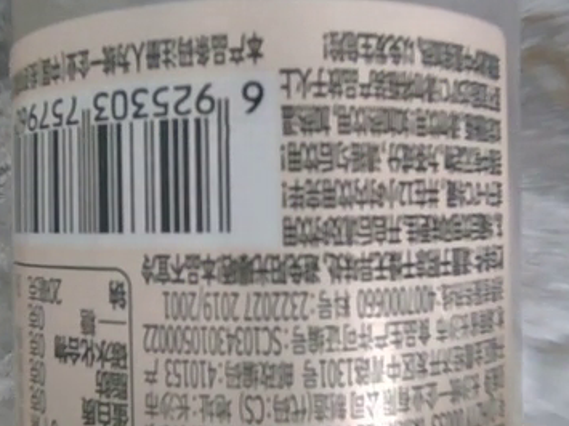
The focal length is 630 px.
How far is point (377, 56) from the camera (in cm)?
5.6
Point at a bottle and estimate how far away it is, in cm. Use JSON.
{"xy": [263, 64], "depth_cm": 5.4}
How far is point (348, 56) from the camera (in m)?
0.055
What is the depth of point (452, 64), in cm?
6.0
